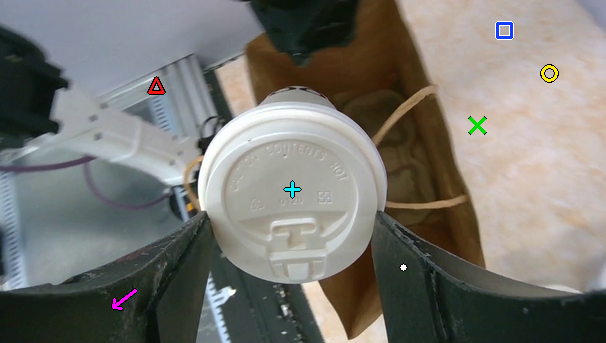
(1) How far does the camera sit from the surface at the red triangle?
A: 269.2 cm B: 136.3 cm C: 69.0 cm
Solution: C
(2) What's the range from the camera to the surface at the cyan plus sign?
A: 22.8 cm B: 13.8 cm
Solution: B
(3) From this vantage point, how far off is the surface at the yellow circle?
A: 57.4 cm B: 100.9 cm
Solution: A
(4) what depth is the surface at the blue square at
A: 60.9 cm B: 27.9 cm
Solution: A
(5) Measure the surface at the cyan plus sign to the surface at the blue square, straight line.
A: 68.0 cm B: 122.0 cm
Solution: A
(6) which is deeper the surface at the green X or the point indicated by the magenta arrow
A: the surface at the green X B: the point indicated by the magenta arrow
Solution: A
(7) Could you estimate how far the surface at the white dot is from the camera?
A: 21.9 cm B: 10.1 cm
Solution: B
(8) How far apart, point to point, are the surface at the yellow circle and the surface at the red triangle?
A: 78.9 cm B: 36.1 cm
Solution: A
